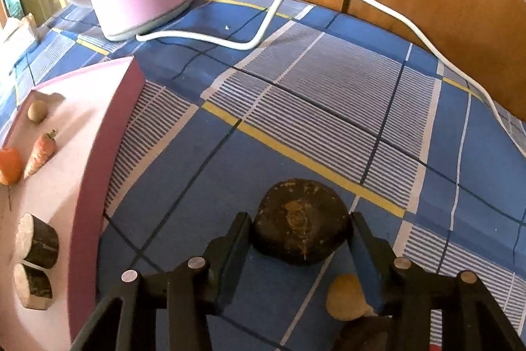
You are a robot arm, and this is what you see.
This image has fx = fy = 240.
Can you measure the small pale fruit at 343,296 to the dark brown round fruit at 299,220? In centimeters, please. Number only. 4.5
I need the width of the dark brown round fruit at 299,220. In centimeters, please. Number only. 4.5
